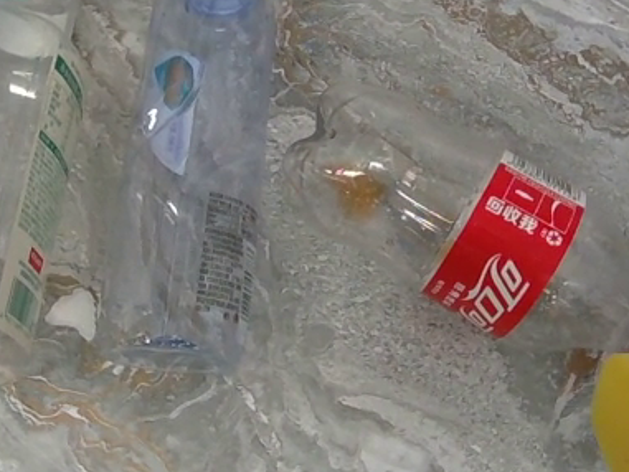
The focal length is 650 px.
To put the red-labelled bottle @ (506,245) dead centre, is aiming the camera a bit more to the right the correct fix?
Answer: Yes
From the viewpoint of someone looking back toward the camera, is the red-labelled bottle @ (506,245) on their right or left?
Answer: Left
